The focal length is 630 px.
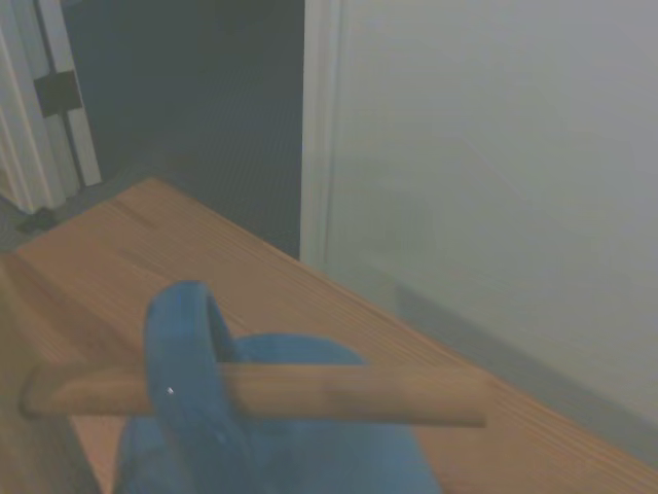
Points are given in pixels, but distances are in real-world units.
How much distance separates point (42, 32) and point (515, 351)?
174.9 centimetres

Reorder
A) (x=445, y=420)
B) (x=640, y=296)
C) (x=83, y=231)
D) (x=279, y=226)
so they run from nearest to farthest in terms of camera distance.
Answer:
(x=445, y=420), (x=83, y=231), (x=640, y=296), (x=279, y=226)

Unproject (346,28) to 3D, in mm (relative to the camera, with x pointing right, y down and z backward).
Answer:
(24, -272, -778)

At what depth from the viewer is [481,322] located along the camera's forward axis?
0.801 meters

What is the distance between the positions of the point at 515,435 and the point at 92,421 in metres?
0.246

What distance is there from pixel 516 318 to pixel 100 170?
5.742 feet

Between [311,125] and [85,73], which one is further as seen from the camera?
[85,73]

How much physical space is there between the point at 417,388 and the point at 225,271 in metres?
0.371

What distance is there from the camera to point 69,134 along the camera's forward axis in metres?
2.069

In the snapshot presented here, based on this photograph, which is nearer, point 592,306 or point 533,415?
point 533,415

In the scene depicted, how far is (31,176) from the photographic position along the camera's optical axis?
200.9 cm

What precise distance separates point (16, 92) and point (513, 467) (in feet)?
6.195

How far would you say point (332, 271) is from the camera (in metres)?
1.015

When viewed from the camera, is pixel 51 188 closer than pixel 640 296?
No

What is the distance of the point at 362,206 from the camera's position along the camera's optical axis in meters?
0.890

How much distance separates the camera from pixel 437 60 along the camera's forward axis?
2.288 ft

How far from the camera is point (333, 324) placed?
430mm

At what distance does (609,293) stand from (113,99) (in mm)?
1978

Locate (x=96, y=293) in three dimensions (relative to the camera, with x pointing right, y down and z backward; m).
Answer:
(-0.162, 0.031, -0.446)

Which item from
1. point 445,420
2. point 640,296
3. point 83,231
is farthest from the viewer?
point 640,296

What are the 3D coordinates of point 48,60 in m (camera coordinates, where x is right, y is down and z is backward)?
(-0.856, -0.586, -1.964)

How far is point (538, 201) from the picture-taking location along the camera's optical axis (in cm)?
67.1

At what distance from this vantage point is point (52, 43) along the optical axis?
6.392ft
